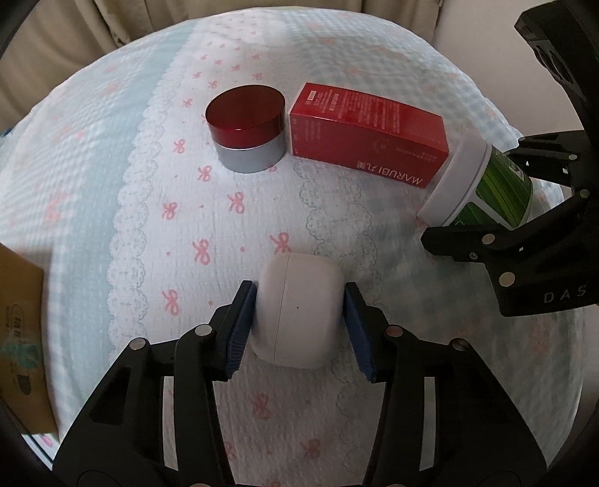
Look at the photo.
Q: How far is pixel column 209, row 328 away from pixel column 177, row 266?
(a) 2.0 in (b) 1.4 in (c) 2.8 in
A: c
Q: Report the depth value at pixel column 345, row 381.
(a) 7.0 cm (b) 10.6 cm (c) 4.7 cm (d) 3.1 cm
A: b
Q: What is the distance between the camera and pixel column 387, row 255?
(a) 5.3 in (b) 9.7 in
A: a
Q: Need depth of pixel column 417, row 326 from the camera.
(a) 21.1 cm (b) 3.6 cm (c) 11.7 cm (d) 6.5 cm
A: c
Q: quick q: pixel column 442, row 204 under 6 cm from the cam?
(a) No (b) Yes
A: a
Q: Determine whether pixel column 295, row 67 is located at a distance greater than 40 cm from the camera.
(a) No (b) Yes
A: a
